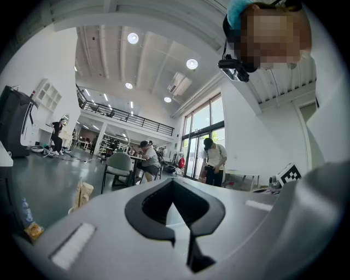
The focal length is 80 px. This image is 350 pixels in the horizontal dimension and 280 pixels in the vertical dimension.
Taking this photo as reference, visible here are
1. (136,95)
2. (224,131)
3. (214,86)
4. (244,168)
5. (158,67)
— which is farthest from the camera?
(136,95)

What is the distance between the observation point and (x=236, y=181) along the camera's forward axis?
172.0 centimetres

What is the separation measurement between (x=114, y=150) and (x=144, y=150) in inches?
117.16

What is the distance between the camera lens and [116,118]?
5957mm

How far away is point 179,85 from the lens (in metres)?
4.580

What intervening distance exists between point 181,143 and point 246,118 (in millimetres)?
4384

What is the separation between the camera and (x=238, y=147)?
2148mm

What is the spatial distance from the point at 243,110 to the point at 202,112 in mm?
2679

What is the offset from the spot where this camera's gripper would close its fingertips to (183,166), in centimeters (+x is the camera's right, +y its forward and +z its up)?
(64.0, 432.6, -152.1)

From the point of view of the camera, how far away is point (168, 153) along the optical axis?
703.5 centimetres

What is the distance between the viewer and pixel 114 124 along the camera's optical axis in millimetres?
5137

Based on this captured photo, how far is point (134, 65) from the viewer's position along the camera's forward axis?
4.334 metres

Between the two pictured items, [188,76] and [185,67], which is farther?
[188,76]

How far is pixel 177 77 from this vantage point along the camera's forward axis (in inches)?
161.63

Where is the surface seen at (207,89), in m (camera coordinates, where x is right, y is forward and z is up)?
(1.938, 4.039, 2.742)

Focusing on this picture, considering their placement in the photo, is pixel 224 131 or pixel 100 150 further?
pixel 100 150

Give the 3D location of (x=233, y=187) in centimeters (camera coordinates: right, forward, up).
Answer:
(148.3, 155.4, -118.7)

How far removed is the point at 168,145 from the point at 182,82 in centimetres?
520.4

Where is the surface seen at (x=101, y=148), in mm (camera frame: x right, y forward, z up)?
(-5031, 4804, -687)

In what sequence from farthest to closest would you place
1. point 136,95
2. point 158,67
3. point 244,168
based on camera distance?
1. point 136,95
2. point 158,67
3. point 244,168

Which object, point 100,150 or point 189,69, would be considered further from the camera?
point 100,150

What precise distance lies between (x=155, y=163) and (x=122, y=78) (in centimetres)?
748.6

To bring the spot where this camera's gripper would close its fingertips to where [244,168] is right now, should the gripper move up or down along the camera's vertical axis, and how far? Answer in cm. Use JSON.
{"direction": "down", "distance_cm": 79.3}

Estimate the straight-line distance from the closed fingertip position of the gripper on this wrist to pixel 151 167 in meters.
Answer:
1.926

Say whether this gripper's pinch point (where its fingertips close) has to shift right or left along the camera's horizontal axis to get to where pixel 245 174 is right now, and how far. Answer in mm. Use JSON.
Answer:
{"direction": "right", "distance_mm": 1631}

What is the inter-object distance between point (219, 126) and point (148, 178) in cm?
336.9

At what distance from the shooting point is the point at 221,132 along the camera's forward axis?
3.267 metres
